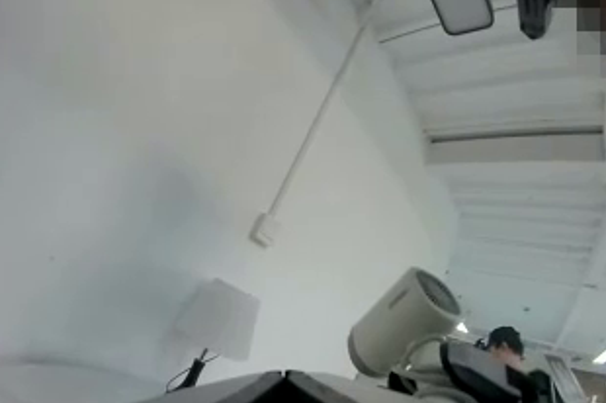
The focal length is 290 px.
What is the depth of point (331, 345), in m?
1.33
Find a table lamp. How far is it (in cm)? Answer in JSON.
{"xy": [217, 319], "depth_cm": 73.2}
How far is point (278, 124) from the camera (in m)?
1.05
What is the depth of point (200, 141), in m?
0.86
